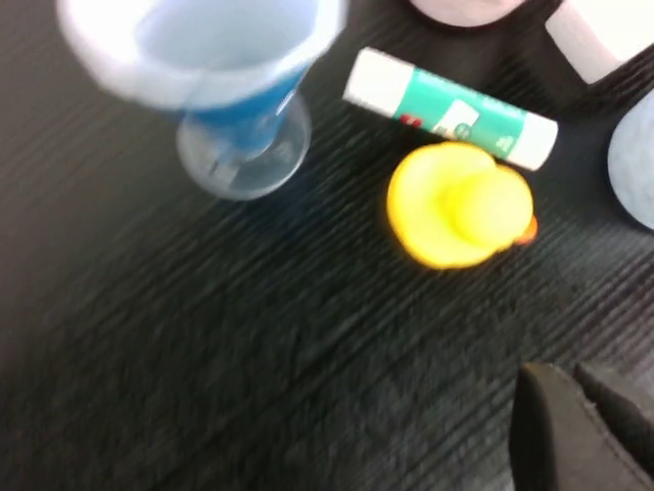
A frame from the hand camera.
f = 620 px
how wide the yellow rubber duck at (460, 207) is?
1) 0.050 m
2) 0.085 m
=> 1
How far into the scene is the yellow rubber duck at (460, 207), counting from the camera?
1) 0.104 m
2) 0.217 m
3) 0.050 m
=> 2
